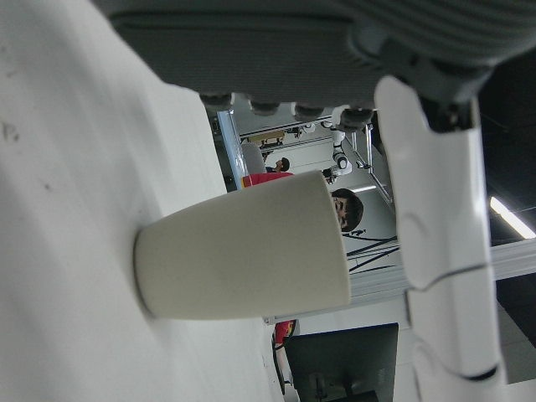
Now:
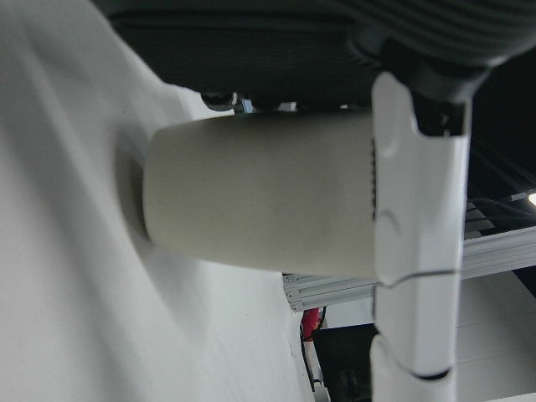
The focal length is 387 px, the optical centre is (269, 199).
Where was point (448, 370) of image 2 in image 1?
on the gripper
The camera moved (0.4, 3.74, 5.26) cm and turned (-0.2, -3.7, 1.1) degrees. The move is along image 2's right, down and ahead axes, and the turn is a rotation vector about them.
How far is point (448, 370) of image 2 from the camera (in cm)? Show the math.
Same point in image 1: it moves with the camera, so can't triangulate
Depth by eye ~ 9.3 cm
